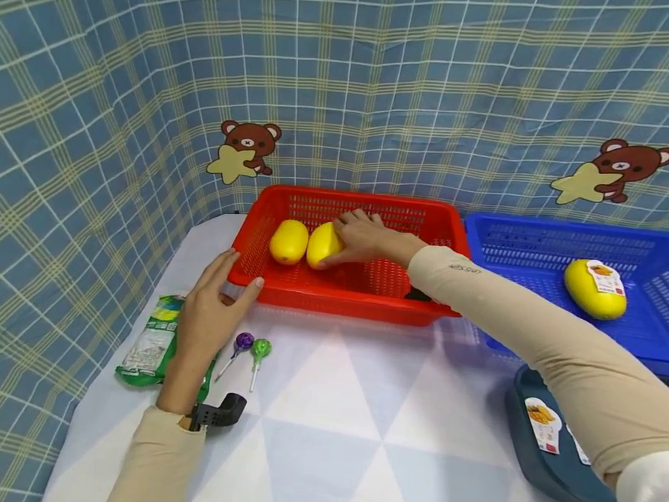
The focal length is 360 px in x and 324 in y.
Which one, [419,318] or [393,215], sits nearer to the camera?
[419,318]

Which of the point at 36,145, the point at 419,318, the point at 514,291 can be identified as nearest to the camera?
the point at 36,145

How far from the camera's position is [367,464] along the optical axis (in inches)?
16.55

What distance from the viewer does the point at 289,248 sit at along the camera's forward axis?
1.996 ft

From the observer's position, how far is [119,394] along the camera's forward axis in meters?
0.436

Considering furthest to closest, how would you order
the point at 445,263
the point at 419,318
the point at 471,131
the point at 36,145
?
1. the point at 471,131
2. the point at 419,318
3. the point at 445,263
4. the point at 36,145

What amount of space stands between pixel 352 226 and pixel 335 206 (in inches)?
6.07

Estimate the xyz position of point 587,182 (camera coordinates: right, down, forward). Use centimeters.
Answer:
(43.5, -13.2, 66.6)

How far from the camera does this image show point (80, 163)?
0.341 meters

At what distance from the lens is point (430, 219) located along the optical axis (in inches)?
25.73

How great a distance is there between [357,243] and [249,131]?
293 mm

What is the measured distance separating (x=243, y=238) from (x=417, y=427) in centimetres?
37.6

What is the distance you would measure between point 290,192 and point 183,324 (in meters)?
0.339

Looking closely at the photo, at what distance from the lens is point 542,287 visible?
25.82 inches

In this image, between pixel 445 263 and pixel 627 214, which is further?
pixel 627 214

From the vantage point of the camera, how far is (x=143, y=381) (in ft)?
1.427

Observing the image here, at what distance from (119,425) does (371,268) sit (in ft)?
1.493

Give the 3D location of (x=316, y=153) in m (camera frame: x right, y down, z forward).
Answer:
(-0.035, -0.198, 0.654)

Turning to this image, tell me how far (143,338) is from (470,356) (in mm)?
475

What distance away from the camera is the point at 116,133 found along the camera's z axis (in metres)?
0.384

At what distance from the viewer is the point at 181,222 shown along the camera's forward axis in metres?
0.614

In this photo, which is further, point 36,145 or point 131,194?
point 131,194

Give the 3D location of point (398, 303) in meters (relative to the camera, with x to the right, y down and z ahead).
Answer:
(0.083, 0.077, 0.478)
